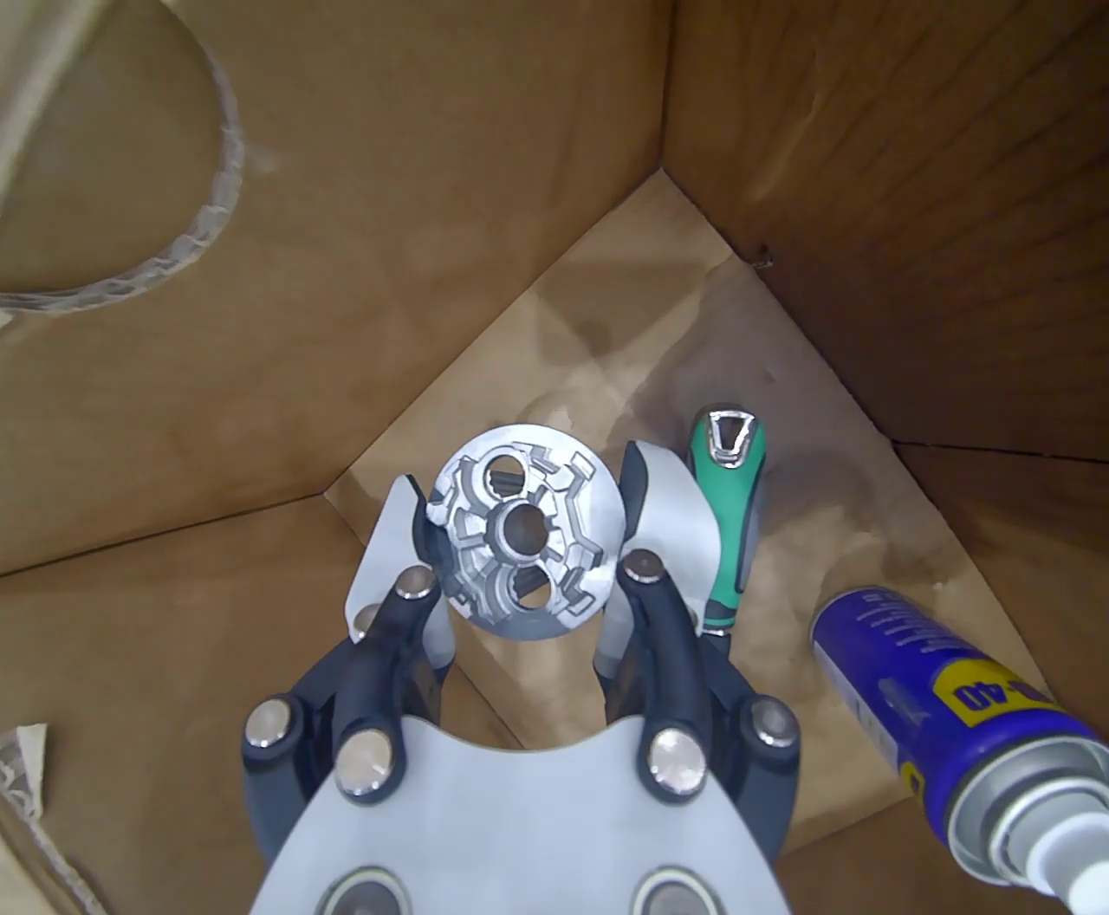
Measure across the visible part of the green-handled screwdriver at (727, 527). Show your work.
Actual span ≈ 8.4 cm
Opposite edges: (727, 408), (727, 627)
Apparent span = 627 - 408 = 219 px
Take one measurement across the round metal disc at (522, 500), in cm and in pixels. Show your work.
Actual span ≈ 5.5 cm
Opposite edges: (509, 426), (548, 637)
Apparent span = sqrt((548 - 509)^2 + (637 - 426)^2) = 215 px
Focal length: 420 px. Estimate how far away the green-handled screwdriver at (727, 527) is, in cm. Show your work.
Depth = focal length * actual span / apparent span = 420 * 8.4 / 219 = 16.1 cm
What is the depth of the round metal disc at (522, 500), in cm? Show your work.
Depth = focal length * actual span / apparent span = 420 * 5.5 / 215 = 10.7 cm
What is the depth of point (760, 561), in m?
0.175
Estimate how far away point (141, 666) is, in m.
0.111
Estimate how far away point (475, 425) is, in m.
0.196
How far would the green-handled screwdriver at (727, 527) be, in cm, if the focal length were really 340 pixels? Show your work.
Depth = focal length * actual span / apparent span = 340 * 8.4 / 219 = 13.0 cm
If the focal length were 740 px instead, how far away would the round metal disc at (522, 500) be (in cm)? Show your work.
Depth = focal length * actual span / apparent span = 740 * 5.5 / 215 = 18.9 cm
